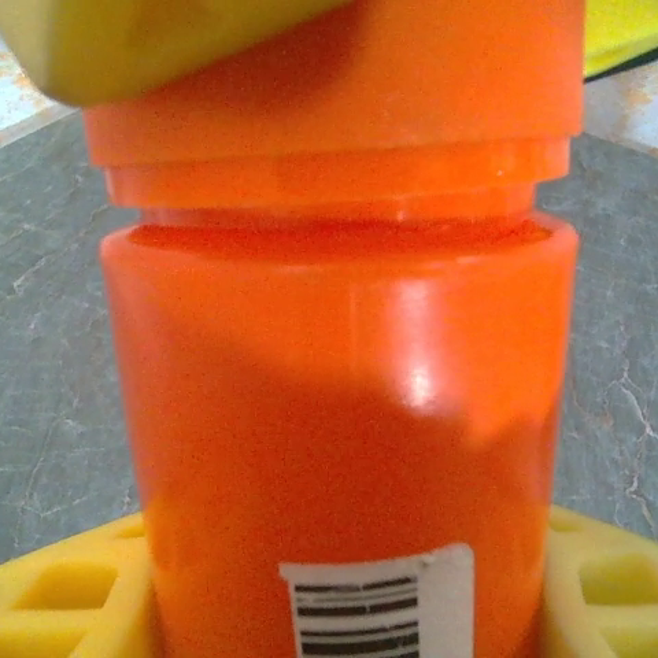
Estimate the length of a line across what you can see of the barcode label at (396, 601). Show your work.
True size ≈ 1.9 cm
Edges: (291, 601), (473, 601)
Apparent size = 473 − 291 = 182 px
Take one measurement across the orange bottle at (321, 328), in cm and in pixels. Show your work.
True size ≈ 4.7 cm
Edges: (114, 328), (566, 328)
Apparent size = 566 − 114 = 452 px
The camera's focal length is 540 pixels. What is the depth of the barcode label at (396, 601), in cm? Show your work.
Distance = focal length × true size / apparent size = 540 × 1.9 / 182 = 5.6 cm
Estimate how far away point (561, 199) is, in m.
0.482
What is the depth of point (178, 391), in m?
0.051
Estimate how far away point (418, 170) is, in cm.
4.6
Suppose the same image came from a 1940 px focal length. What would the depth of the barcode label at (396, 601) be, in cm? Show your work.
Distance = focal length × true size / apparent size = 1940 × 1.9 / 182 = 20.3 cm
